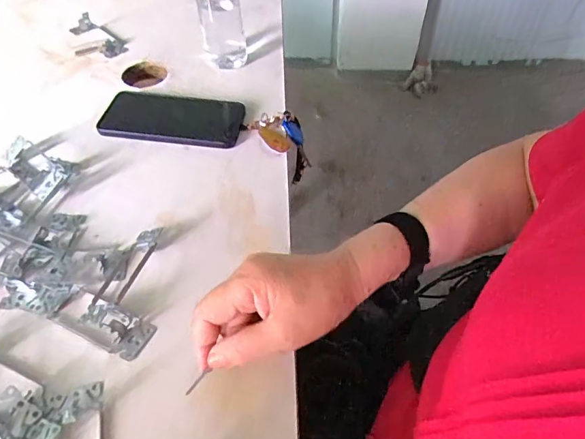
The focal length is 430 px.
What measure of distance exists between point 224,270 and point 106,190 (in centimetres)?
17.0

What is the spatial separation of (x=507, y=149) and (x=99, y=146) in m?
0.46

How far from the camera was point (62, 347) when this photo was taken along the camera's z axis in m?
0.39

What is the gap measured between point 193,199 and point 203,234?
0.05 metres

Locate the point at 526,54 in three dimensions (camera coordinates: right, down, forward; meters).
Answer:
(0.959, -0.677, 1.669)

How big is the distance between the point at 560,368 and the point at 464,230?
0.19 metres

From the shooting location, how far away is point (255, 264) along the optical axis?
323mm

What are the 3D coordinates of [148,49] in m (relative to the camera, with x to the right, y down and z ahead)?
(-0.202, -0.242, 0.643)

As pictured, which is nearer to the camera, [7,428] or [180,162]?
[7,428]

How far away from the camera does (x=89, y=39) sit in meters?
0.67

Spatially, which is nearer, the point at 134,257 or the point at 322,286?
the point at 322,286

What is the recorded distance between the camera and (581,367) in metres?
0.18

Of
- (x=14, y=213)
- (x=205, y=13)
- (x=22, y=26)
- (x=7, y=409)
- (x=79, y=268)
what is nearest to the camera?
(x=7, y=409)

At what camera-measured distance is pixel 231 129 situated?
56.1cm

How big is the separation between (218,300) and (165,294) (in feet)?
0.38

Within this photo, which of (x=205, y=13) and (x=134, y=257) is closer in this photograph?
(x=134, y=257)

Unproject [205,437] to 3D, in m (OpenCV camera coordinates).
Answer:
(-0.063, 0.163, 0.336)

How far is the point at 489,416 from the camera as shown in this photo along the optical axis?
0.21m

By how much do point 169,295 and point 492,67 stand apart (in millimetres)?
1616

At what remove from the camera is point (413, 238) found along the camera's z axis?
0.37 m

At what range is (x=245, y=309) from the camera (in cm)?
32.4

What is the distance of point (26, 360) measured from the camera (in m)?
0.39

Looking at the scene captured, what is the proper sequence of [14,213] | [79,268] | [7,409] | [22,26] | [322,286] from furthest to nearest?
[22,26]
[14,213]
[79,268]
[7,409]
[322,286]
